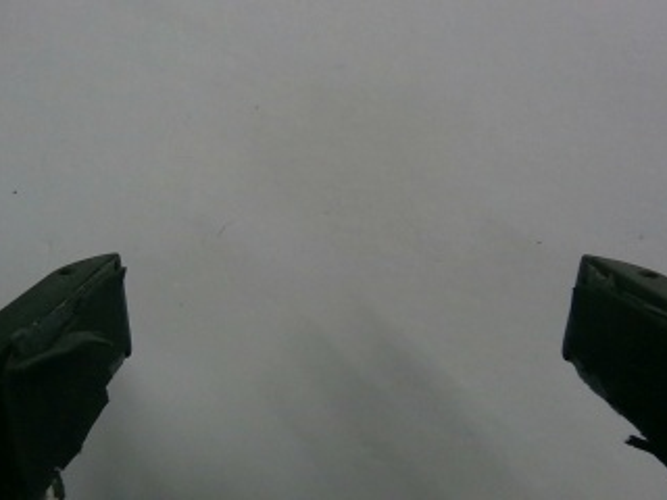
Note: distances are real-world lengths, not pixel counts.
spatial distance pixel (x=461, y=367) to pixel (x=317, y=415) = 2 inches
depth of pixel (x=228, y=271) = 6 inches
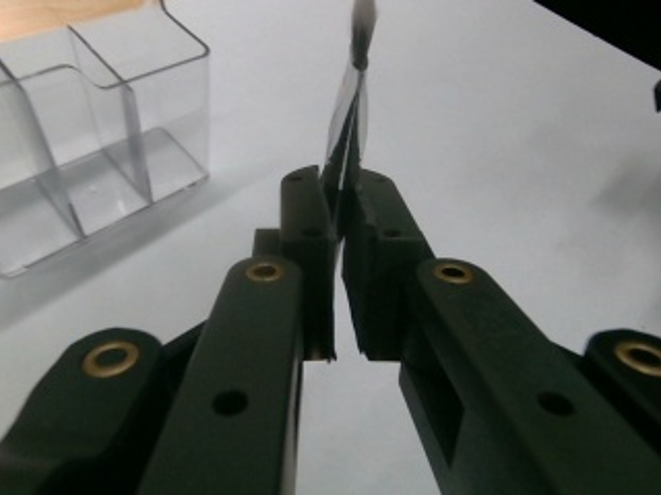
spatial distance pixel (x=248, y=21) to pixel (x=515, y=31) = 11 inches
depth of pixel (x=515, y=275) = 11 inches
